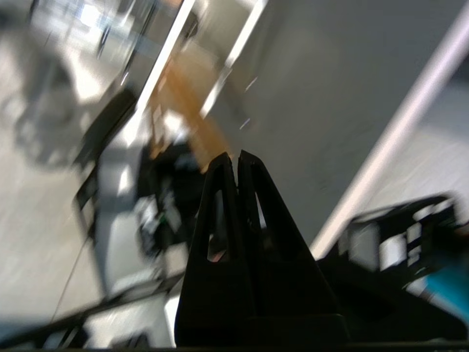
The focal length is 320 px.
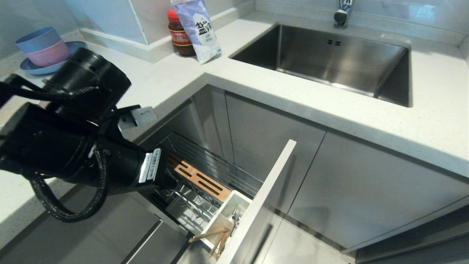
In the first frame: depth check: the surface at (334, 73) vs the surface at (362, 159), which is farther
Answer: The surface at (334, 73).
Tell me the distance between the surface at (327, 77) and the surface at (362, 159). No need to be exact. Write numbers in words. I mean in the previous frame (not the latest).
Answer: Eight centimetres.
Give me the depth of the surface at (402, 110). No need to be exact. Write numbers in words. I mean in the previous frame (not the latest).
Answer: Twenty-one centimetres.
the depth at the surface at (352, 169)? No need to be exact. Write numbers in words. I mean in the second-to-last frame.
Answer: Twenty-three centimetres.
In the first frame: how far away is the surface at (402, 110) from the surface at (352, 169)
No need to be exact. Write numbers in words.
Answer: Five centimetres.
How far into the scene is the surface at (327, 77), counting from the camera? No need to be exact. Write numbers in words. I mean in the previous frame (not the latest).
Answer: Twenty-seven centimetres.
